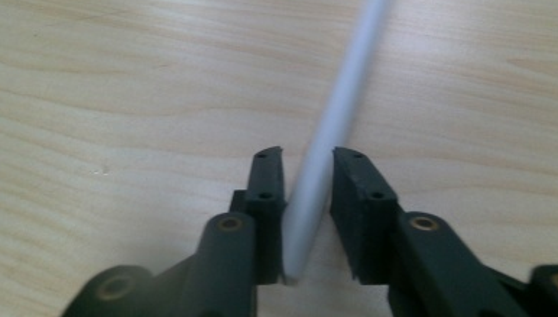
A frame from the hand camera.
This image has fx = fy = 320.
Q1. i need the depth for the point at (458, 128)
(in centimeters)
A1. 12.8

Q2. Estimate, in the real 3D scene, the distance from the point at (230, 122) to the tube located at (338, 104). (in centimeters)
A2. 4.6

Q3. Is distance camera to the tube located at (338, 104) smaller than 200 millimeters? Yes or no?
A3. Yes.

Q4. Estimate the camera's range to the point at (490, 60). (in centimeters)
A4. 14.5

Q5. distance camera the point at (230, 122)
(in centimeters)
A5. 13.1

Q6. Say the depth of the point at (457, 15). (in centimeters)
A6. 15.9

